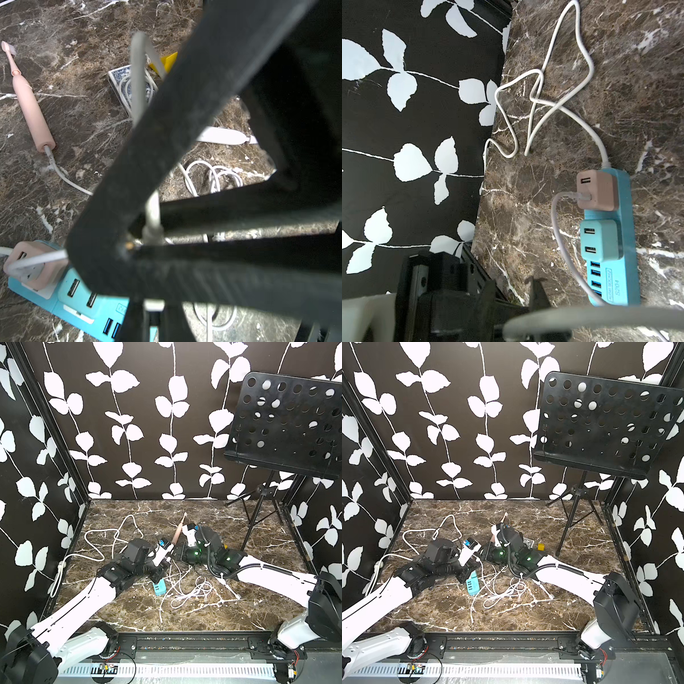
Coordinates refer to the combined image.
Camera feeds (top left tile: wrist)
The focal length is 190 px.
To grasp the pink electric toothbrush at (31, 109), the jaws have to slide left.
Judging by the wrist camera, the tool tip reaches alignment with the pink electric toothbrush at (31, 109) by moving up.
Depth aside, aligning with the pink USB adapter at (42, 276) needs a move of 9.0 cm to the left and 6.3 cm down.
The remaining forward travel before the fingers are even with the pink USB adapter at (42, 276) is 4.3 cm.
